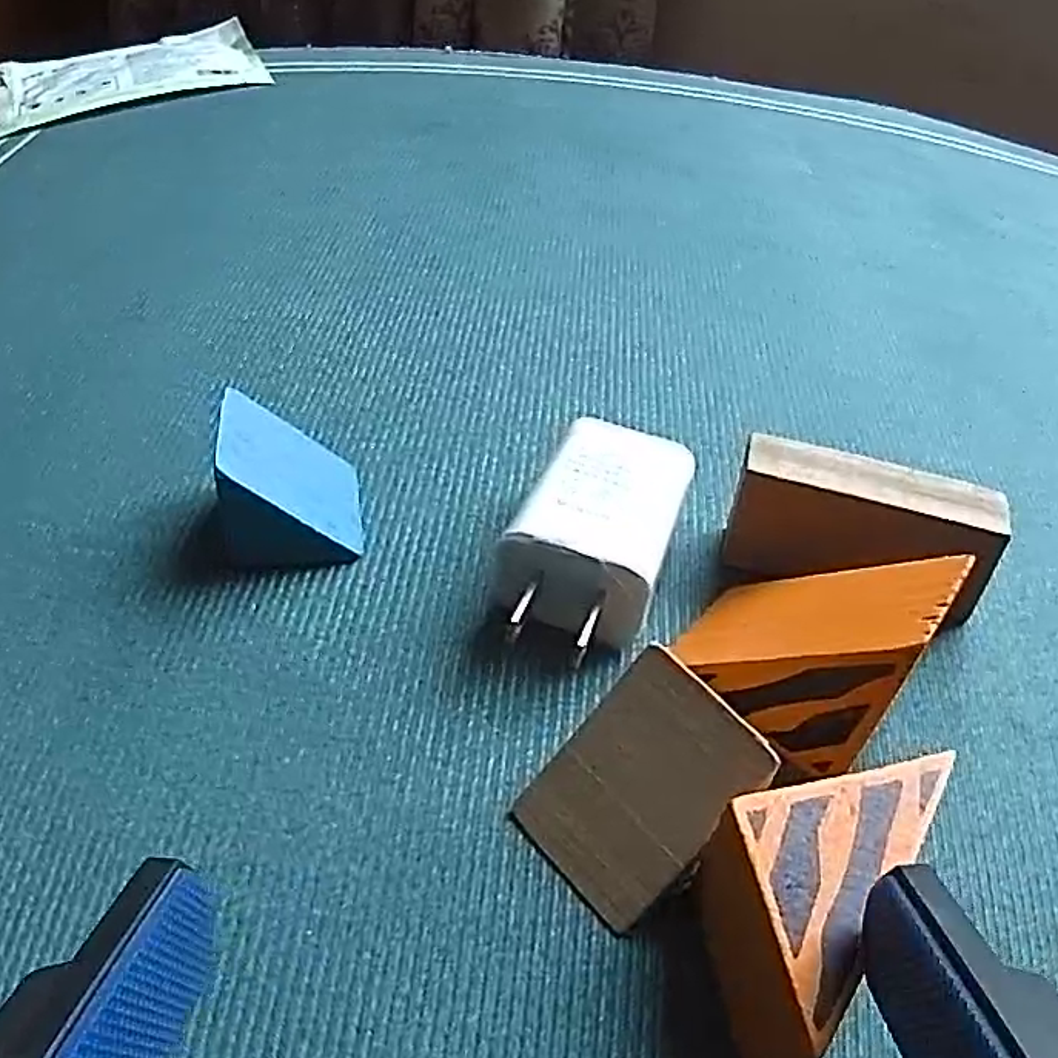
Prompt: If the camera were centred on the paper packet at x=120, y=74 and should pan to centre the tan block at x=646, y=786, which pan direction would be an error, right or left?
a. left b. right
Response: a

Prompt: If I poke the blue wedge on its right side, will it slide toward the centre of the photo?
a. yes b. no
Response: b

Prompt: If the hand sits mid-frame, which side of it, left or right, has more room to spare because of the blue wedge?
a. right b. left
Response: a

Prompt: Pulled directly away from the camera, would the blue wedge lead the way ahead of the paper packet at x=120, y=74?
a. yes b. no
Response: b

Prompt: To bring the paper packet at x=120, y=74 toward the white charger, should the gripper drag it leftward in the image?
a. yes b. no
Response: b

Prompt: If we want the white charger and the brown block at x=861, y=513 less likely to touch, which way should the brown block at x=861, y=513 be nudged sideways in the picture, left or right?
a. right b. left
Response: a

